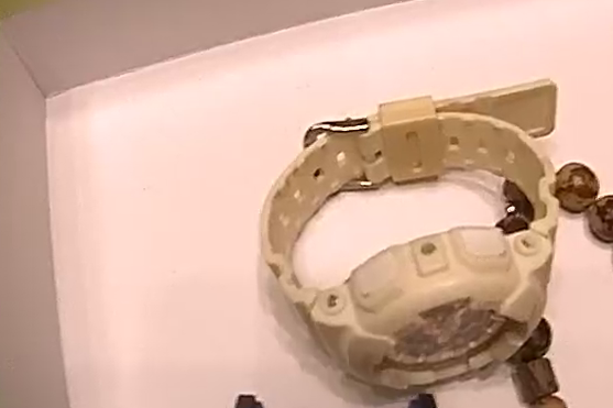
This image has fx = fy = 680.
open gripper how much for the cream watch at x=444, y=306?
~58 millimeters.
